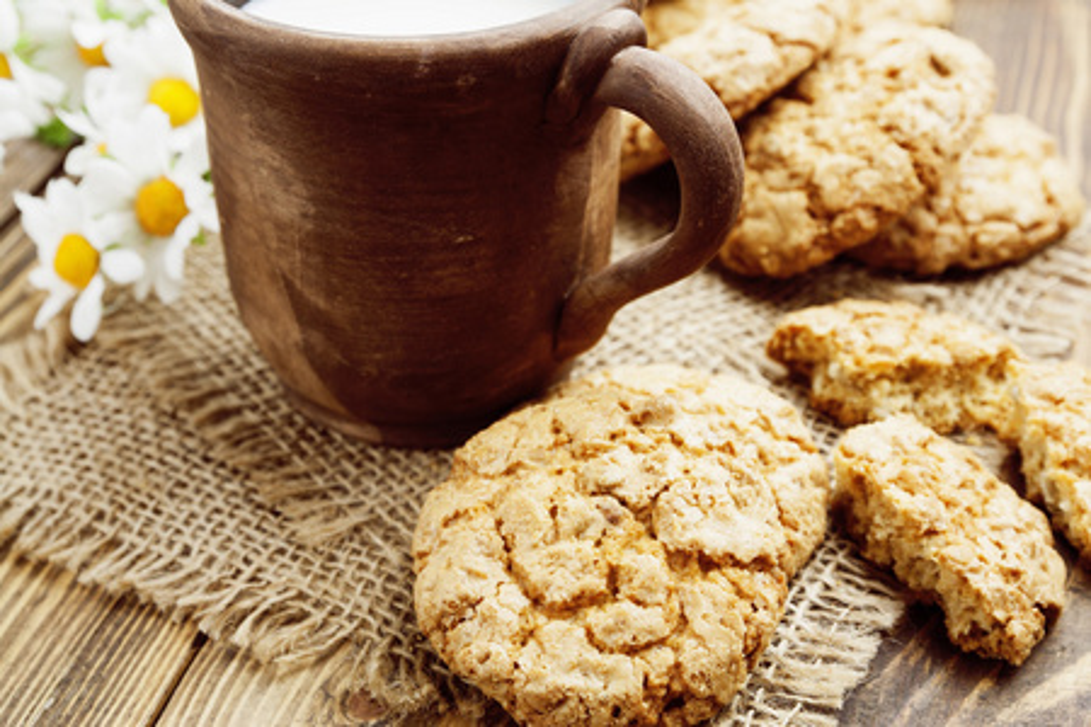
Input: How far back from the lens is the oatmeal cookie seen at <857, 146> (inches)?
Output: 16.0
Input: Between point <369, 519> and the white daisy flower seen at <153, 197>, what's the distance (inches)?
Output: 3.6
Input: Is the ceramic jug handle more in the foreground than the white daisy flower seen at <153, 197>? Return a boolean.
Output: true
